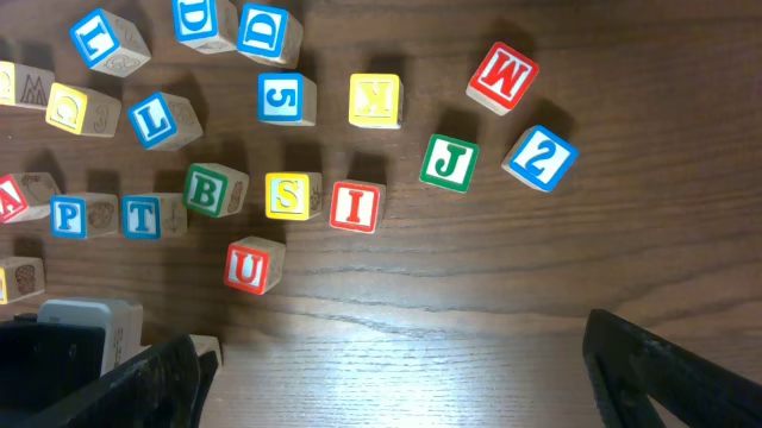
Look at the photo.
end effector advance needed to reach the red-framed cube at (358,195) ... 15.5 cm
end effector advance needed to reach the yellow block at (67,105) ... 20.4 cm
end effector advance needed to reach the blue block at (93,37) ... 21.4 cm
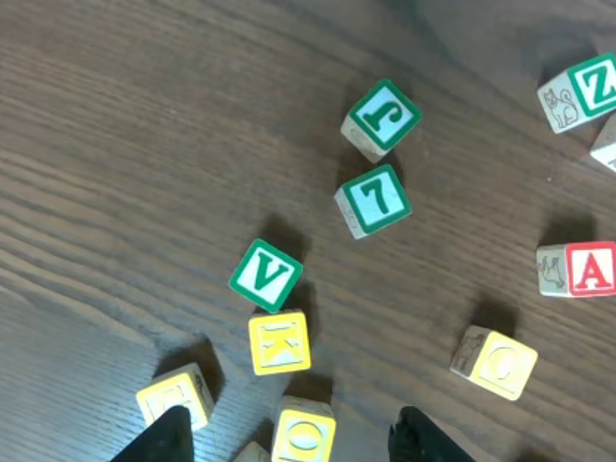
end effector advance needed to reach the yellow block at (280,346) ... 13.7 cm
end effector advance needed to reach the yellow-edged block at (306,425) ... 11.8 cm
